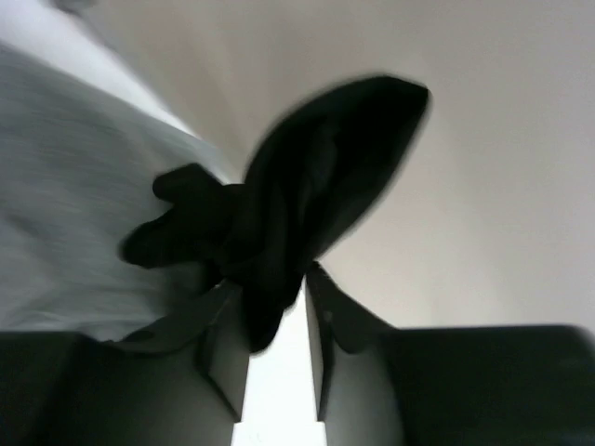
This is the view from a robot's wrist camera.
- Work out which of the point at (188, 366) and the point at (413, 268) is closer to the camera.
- The point at (188, 366)
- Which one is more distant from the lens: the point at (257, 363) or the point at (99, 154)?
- The point at (257, 363)
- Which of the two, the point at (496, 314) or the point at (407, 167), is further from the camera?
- The point at (496, 314)
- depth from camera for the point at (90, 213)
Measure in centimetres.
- 22.6 centimeters
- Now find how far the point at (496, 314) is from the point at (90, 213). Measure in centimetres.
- 42.9 centimeters
